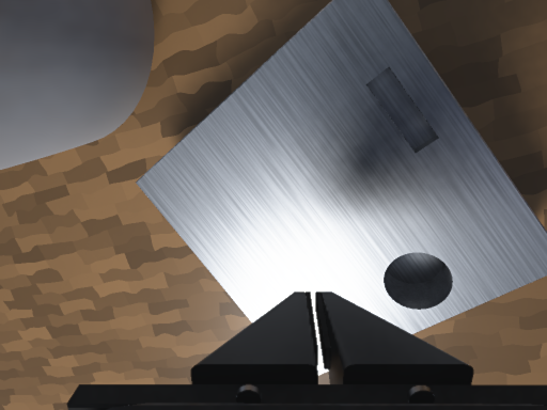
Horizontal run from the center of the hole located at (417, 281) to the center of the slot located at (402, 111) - 68 millimeters
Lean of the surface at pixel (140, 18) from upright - 3°
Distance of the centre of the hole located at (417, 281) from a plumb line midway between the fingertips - 38 millimeters
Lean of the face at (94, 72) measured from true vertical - 1°
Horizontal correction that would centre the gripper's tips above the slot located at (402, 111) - 64 millimeters
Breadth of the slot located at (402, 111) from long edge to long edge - 9 millimeters
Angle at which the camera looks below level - 66°
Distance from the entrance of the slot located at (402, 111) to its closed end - 7 millimeters
